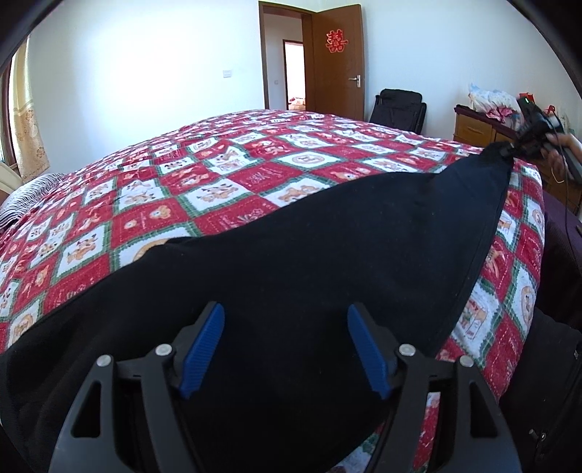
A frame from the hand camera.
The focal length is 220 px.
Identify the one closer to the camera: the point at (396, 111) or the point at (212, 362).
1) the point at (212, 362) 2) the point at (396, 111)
1
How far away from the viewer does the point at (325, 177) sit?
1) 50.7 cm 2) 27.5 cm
2
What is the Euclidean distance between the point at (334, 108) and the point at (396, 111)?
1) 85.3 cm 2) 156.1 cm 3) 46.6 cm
1
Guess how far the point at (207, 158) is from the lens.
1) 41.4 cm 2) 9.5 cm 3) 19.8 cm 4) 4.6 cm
1
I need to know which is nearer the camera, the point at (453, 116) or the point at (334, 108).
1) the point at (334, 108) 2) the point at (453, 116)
2
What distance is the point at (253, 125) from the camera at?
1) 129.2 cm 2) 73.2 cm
2
